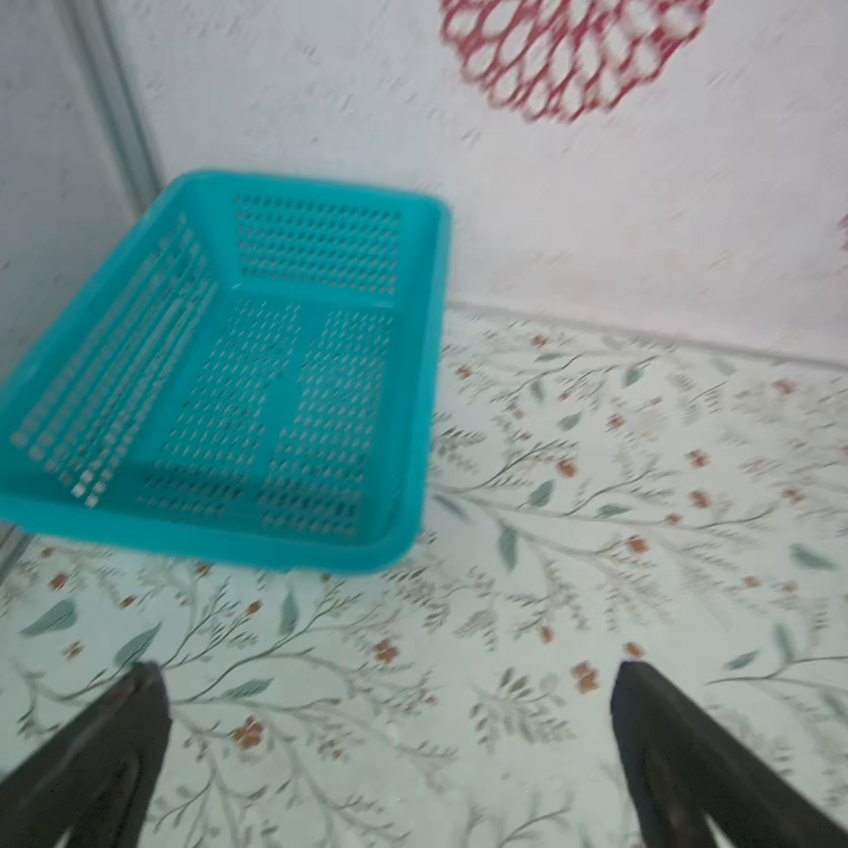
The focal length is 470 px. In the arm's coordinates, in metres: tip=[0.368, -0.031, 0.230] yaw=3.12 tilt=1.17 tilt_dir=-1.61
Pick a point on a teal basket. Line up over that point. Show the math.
Teal basket: at (208, 419)
Going straight down, the gripper lands at: (384, 794)
Gap right in the picture ≈ -0.151 m
Gap up in the picture ≈ 0.242 m
Picture right, in the arm's axes = (cos(yaw), sin(yaw)) = (cos(3.12), sin(3.12)) = (-1.000, 0.022)
Picture up, in the arm's axes = (-sin(yaw), cos(yaw)) = (-0.022, -1.000)
Move = gap right × picture right + gap up × picture up = -0.151 × (-1.000, 0.022) + 0.242 × (-0.022, -1.000) = (0.146, -0.245) m
New position = tip + move = (0.368, -0.031) + (0.146, -0.245) = (0.514, -0.276) m
Distance to move = √(0.146² + (-0.245)²) = 0.285 m
Lined up before moving (within 0.02 m)? 0.285 ≥ 0.02, so no
